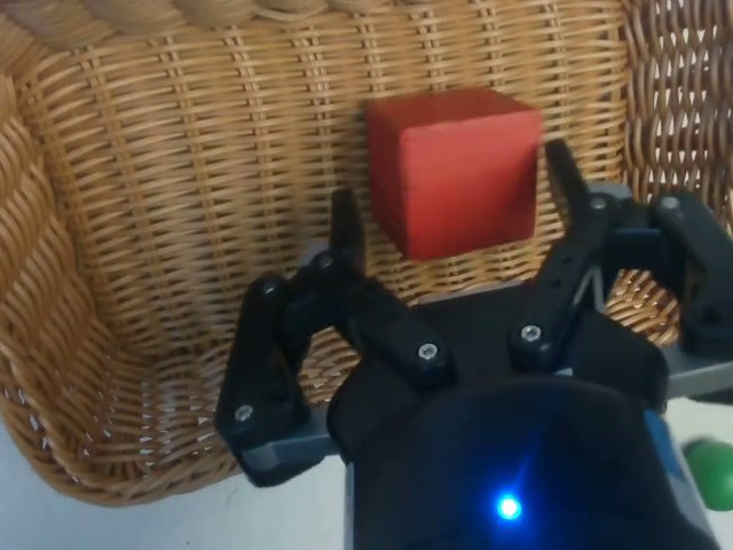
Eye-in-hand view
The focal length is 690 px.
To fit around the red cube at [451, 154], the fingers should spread 2.6 inches.
